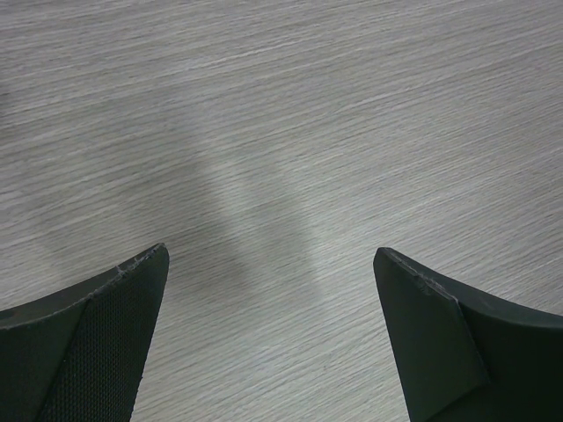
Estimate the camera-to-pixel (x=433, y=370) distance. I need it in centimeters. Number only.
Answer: 9.8
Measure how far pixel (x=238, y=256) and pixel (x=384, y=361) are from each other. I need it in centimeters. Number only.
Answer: 12.9
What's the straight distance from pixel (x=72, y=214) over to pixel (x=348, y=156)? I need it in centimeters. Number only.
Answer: 17.6
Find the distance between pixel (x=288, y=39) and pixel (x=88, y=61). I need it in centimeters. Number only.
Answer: 12.5
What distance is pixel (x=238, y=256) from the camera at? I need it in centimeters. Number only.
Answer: 21.9
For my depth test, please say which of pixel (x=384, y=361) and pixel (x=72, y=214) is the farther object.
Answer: pixel (x=384, y=361)
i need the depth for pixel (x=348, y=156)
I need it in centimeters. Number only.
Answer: 23.9
